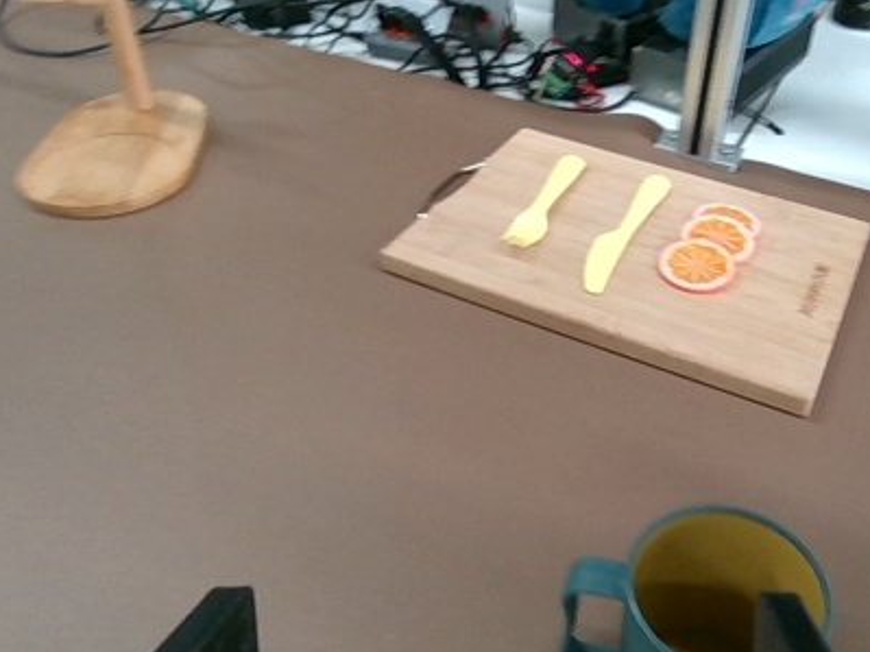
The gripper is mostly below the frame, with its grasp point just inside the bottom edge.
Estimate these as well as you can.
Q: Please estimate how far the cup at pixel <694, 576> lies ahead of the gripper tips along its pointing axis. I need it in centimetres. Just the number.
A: 21.6
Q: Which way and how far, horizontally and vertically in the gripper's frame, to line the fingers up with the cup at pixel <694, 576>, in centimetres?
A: 7.2 right and 7.5 down
